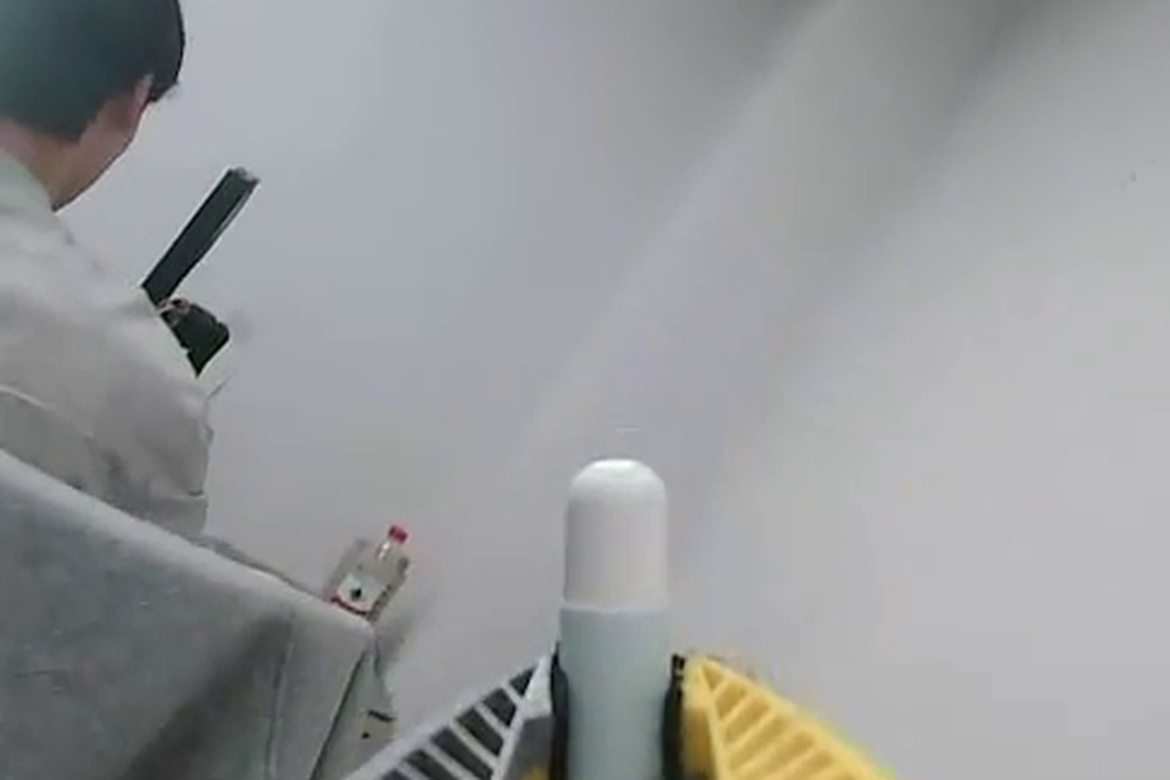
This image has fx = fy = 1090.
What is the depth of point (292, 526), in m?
1.785
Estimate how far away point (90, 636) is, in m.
0.539
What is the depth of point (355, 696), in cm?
64.4
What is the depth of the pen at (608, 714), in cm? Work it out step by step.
Physical size ≈ 1.1 cm
Edge pixels: (567, 714), (663, 715)
Apparent size = sqrt((663 - 567)^2 + (715 - 714)^2) = 96 px
Depth = focal length * physical size / apparent size = 1090 * 1.1 / 96 = 12.5 cm
